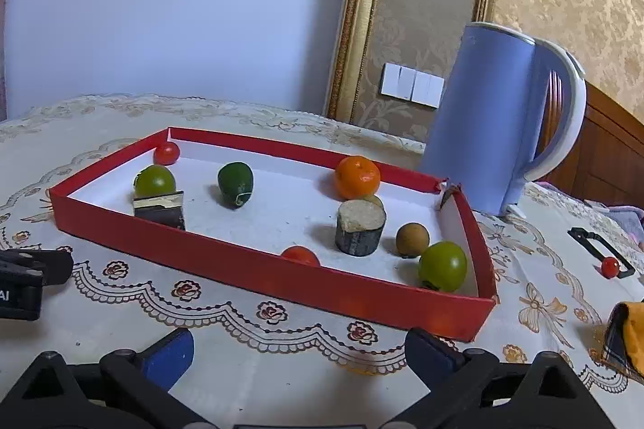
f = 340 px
Check which of the blue kettle at column 504, row 115 and the dark green fruit at column 236, row 183 is farther from the camera.

The blue kettle

Before I pick it up, is the dark green fruit at column 236, row 183 wider than 0.6 inches?

Yes

What's the length of the vector from the blue kettle at column 504, row 115 to the dark green fruit at column 236, row 183, in inches?

12.0 inches

In this picture, how far from the camera is the red tray at column 213, row 242, in inches?

7.2 inches

